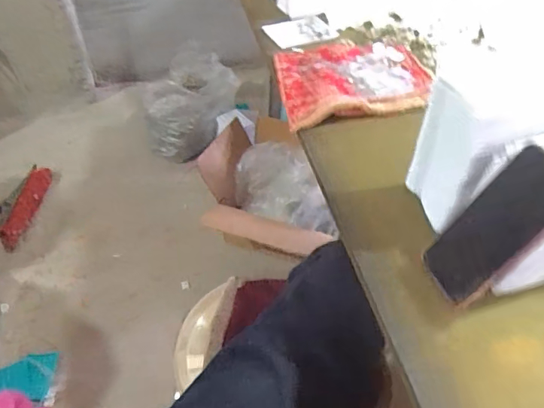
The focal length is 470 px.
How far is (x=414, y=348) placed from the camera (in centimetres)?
46.0

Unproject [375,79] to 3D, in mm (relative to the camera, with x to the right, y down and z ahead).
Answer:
(175, -212, 809)

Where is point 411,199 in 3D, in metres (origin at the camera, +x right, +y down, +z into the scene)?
(0.175, -0.005, 0.602)

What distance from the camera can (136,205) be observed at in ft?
5.450

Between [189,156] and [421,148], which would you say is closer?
[421,148]

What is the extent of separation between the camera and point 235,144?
58.27 inches

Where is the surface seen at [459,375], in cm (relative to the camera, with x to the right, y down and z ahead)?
(17.5, 16.1, 45.0)

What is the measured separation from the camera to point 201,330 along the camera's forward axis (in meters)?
0.727

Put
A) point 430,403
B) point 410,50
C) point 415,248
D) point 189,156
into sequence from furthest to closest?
point 189,156 → point 410,50 → point 415,248 → point 430,403

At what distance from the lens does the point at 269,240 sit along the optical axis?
1.217 m

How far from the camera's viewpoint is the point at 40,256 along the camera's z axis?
1.444 m

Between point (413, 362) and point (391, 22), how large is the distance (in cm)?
77.6

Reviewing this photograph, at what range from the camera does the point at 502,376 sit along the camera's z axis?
0.455m

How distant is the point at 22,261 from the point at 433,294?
1.331 m

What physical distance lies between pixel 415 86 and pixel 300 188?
2.264 feet

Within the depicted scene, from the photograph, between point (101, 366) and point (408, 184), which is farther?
point (101, 366)

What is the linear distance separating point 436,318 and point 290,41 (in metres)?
0.703

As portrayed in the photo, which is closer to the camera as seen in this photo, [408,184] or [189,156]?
[408,184]

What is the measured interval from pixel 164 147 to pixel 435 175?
1.334 metres

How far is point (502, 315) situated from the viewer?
1.623 ft

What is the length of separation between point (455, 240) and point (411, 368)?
0.478ft

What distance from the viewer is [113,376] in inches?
45.68

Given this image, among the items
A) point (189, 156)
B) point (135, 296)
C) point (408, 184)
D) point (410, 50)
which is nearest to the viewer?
point (408, 184)
